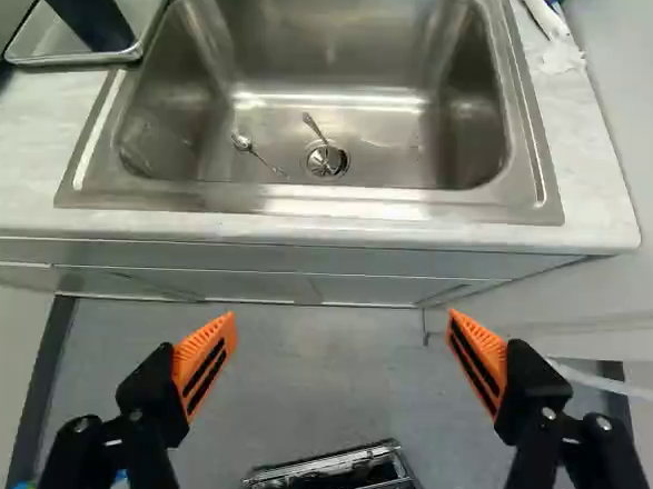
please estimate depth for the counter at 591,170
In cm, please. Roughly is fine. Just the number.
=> 32
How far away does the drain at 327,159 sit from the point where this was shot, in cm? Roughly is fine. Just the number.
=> 60
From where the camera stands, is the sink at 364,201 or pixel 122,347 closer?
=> sink at 364,201
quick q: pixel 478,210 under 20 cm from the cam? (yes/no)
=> no
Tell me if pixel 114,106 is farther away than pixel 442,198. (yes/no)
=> yes
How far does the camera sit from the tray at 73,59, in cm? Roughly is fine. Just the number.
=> 41
